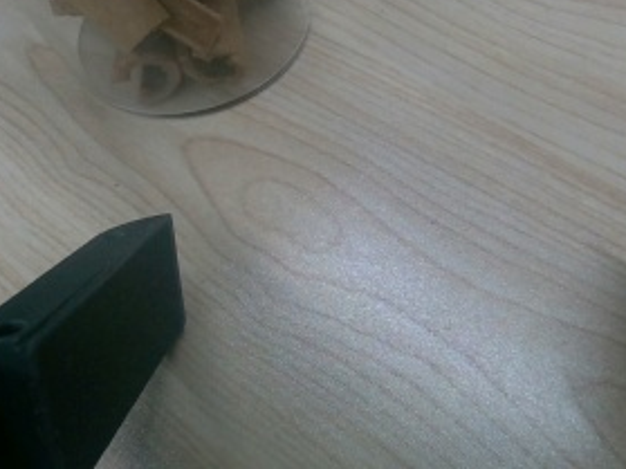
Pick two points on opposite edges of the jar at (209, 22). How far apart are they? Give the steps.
Actual size ~ 6.0 cm
Edge pixels: (34, 22), (308, 22)
Apparent size = 308 - 34 = 274 px
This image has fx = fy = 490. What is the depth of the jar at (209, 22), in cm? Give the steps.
Depth = focal length * actual size / apparent size = 490 * 6.0 / 274 = 10.7 cm
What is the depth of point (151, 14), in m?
0.096
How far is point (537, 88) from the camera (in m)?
0.122
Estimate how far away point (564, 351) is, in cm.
9.3
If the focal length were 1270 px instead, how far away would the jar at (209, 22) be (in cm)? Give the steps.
Depth = focal length * actual size / apparent size = 1270 * 6.0 / 274 = 27.8 cm
